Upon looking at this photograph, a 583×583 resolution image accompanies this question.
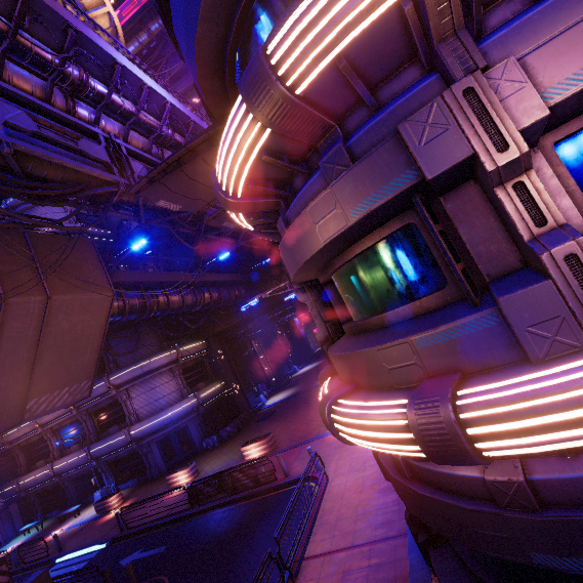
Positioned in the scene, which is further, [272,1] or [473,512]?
[272,1]

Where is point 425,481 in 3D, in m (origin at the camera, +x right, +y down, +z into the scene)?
(2.11, 2.98, 5.28)

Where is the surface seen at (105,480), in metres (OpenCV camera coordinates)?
(-16.30, 16.41, 28.70)

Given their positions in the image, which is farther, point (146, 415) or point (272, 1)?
point (146, 415)

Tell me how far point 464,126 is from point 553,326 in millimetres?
2269

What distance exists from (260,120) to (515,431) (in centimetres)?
453

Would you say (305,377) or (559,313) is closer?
(559,313)

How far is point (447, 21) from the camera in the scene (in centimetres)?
344

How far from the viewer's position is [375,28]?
3568mm

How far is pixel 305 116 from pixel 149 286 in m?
18.6

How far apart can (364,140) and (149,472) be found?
31.0 meters

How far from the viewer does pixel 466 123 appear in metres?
3.49

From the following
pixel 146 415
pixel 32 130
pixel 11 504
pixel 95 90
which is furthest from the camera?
pixel 11 504

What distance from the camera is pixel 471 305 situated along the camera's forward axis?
404cm

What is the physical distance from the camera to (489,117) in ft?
11.4

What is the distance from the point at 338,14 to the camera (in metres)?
3.44

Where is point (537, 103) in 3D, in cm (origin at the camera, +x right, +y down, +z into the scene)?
(257, -197, 343)

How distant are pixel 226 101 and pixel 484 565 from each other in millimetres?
10619

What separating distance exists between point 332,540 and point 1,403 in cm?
1178

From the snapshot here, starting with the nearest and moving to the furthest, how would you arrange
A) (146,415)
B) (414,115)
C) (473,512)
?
(414,115) → (473,512) → (146,415)

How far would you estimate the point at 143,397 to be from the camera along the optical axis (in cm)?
2775

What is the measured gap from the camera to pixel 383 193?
163 inches

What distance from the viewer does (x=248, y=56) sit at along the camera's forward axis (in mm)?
6074
